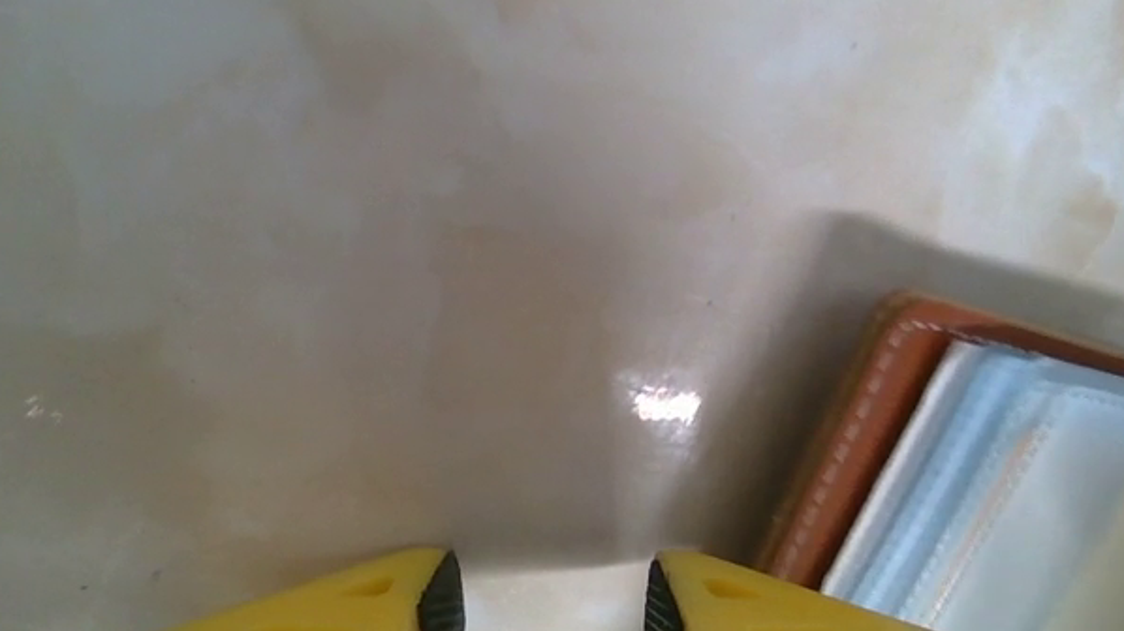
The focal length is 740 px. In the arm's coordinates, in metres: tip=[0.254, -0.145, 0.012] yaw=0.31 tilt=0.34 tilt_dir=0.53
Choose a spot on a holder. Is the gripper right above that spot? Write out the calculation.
Holder: pixel (972, 479)
Where the gripper would land: (545, 570)
Gap right in the image: about 0.055 m
Gap up in the image: about 0.011 m
Image right, in the arm's axes = (cos(yaw), sin(yaw)) = (cos(0.31), sin(0.31)) = (0.952, 0.305)
Image up, in the arm's axes = (-sin(yaw), cos(yaw)) = (-0.305, 0.952)
Move = gap right * image right + gap up * image up = 0.055 * (0.952, 0.305) + 0.011 * (-0.305, 0.952) = (0.049, 0.027) m
New position = tip + move = (0.254, -0.145) + (0.049, 0.027) = (0.303, -0.118) m
Length of the move = sqrt(0.049^2 + 0.027^2) = 0.056 m
Lined up (within 0.02 m)? 0.056 >= 0.02, so no
